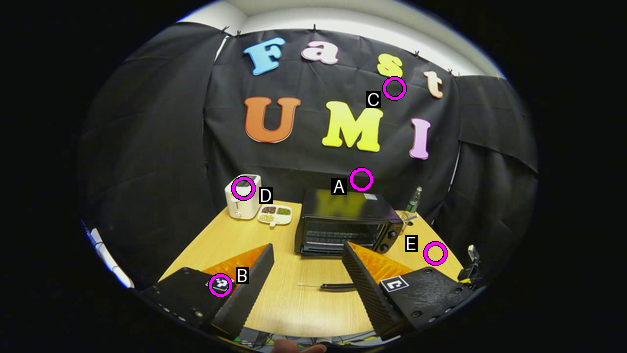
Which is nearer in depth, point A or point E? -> point E
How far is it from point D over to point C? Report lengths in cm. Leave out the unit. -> 101.3
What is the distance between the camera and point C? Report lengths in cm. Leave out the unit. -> 69.3
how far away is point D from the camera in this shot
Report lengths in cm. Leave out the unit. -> 56.4
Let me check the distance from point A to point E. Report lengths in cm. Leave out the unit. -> 60.1
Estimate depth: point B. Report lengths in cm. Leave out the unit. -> 5.6
